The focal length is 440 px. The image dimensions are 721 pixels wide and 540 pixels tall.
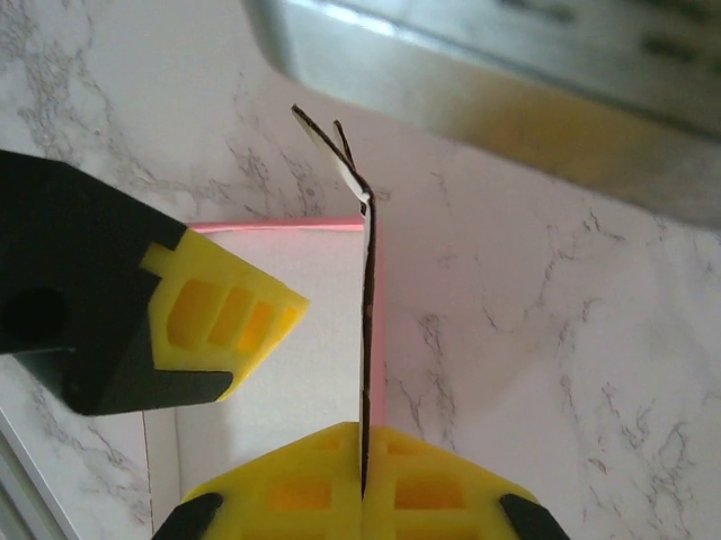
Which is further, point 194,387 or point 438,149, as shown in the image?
point 438,149

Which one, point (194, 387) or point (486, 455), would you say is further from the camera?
point (486, 455)

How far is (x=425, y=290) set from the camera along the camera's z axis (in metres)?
0.282

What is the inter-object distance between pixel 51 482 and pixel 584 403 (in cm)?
34.3

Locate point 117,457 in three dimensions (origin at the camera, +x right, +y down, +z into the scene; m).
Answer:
(-0.153, 0.116, 0.277)

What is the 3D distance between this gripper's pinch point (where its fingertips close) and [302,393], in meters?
0.193

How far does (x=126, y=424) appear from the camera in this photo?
27.7 cm

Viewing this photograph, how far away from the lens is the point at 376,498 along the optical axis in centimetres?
6.2

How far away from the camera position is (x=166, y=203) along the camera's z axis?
0.276 metres

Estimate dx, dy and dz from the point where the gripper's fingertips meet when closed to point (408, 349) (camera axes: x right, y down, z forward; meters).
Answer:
(0.030, 0.012, 0.189)

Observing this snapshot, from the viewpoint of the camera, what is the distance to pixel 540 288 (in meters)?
0.284

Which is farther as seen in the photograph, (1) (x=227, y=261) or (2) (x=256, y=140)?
(2) (x=256, y=140)

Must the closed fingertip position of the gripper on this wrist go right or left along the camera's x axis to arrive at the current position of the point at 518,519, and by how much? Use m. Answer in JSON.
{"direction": "right", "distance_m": 0.020}

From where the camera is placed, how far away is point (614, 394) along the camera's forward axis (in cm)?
28.7

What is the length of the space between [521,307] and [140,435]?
255 mm

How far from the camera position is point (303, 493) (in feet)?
0.238

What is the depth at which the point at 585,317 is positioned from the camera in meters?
0.285

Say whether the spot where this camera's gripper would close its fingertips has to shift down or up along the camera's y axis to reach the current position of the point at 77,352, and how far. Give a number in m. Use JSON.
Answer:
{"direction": "up", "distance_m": 0.026}

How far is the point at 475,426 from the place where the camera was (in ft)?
0.932

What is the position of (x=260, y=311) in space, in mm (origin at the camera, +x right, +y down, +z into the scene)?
(-21, 8, 95)

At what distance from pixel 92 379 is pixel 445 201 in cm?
24.9

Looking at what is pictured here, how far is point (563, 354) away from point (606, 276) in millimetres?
58

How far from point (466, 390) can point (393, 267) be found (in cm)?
9.2

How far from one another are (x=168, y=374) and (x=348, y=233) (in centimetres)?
19.6

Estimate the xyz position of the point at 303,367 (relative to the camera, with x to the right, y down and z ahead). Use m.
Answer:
(-0.035, 0.059, 0.278)
